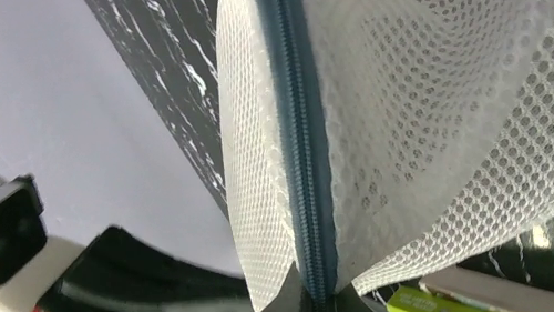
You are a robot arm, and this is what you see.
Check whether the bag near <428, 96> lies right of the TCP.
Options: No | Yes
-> Yes
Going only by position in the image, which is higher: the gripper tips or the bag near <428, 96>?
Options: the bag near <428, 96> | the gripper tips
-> the bag near <428, 96>
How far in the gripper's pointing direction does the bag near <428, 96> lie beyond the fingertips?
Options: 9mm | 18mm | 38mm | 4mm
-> 38mm
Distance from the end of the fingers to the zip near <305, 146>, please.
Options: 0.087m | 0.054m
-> 0.054m
